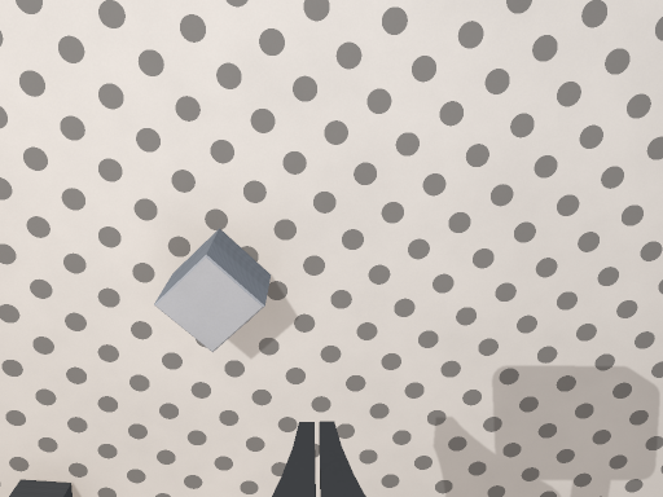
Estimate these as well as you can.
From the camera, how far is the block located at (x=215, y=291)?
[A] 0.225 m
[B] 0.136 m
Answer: A
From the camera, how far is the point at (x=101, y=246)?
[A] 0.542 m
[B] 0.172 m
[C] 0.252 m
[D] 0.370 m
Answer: C
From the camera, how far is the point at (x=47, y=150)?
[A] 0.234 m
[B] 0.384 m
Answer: A
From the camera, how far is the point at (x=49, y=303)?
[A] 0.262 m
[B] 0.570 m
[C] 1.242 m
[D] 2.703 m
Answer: A
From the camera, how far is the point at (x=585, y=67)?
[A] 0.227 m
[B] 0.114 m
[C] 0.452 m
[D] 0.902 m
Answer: A
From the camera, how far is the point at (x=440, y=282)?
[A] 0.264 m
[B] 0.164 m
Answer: A
